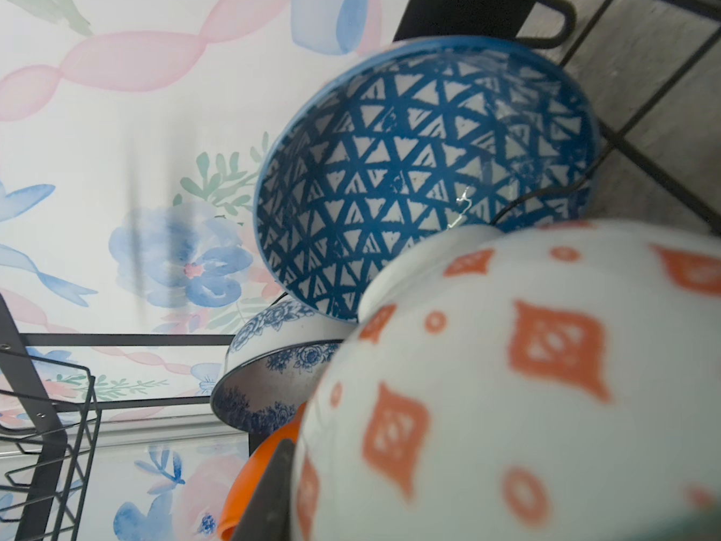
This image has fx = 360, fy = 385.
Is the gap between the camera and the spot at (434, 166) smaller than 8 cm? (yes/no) No.
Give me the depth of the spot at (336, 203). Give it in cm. 16.9 cm.
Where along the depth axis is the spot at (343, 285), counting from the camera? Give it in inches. 6.7 in.
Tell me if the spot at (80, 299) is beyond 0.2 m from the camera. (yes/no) Yes.
